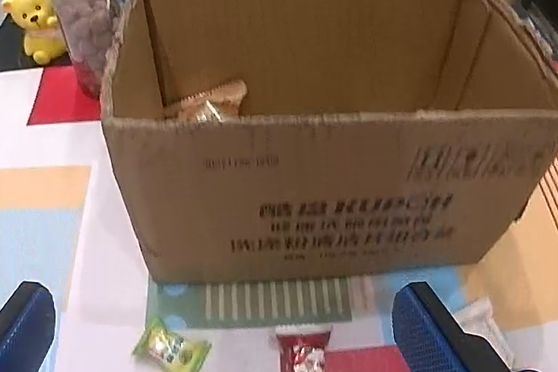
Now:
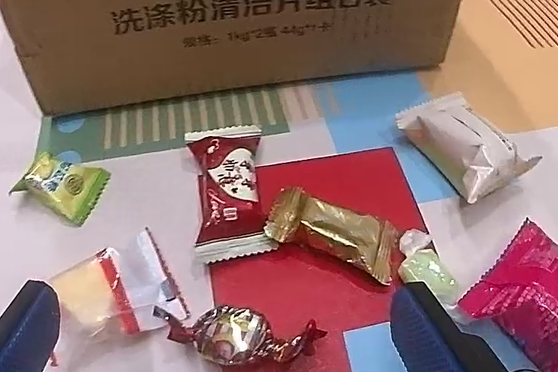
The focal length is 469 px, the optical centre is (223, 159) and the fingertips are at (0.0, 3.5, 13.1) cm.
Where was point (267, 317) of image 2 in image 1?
out of view
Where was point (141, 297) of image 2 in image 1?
out of view
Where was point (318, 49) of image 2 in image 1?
[386, 259]
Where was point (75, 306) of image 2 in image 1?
out of view
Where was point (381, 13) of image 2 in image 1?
[441, 242]
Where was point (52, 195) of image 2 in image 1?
[169, 364]
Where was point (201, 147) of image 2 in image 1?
[287, 343]
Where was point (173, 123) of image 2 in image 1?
[262, 304]
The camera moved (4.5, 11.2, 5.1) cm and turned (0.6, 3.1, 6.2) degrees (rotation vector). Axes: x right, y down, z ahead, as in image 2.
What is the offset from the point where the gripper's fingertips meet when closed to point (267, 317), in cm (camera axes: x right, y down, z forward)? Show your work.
Match in image 1: out of view, so can't triangulate
Estimated depth ≈ 17.3 cm
Right of the camera ≈ 1.7 cm
Down from the camera ≈ 6.1 cm
From the fingertips = (right, down, depth) - fingertips = (1.7, 6.1, 17.3) - (0.0, 3.5, 13.1) = (1.7, 2.6, 4.2) cm
Between the fingers? no
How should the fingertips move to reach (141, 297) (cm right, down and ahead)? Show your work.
Match in image 1: out of view, so can't triangulate
Estimated depth ≈ 17.3 cm
Right of the camera ≈ -3.2 cm
Down from the camera ≈ 5.3 cm
From the fingertips = (right, down, depth) - fingertips = (-3.2, 5.3, 17.3) - (0.0, 3.5, 13.1) = (-3.2, 1.8, 4.2) cm
Between the fingers? no
